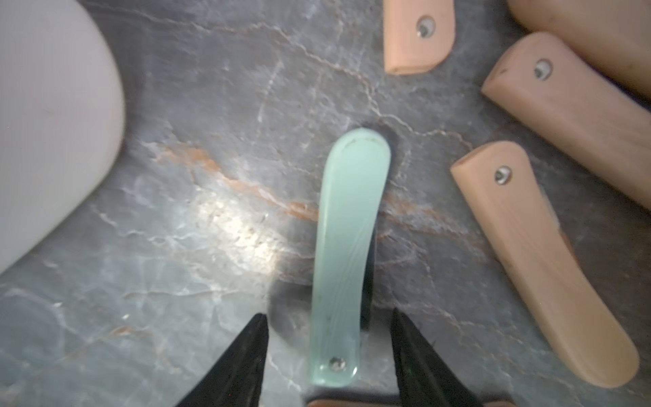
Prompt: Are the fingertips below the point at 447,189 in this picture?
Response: Yes.

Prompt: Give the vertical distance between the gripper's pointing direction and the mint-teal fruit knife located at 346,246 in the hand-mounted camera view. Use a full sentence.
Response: The end-effector-frame vertical offset from the gripper line to the mint-teal fruit knife located at 346,246 comes out to 4 cm up.

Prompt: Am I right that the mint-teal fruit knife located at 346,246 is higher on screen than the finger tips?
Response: Yes.

